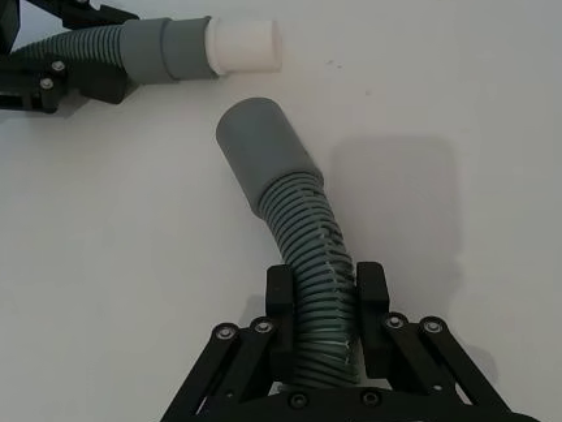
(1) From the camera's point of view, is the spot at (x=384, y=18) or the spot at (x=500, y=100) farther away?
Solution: the spot at (x=384, y=18)
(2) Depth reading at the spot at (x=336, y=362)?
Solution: 15.4 centimetres
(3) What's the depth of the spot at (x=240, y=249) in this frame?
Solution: 18.5 centimetres
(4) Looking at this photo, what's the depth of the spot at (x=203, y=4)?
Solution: 24.2 centimetres
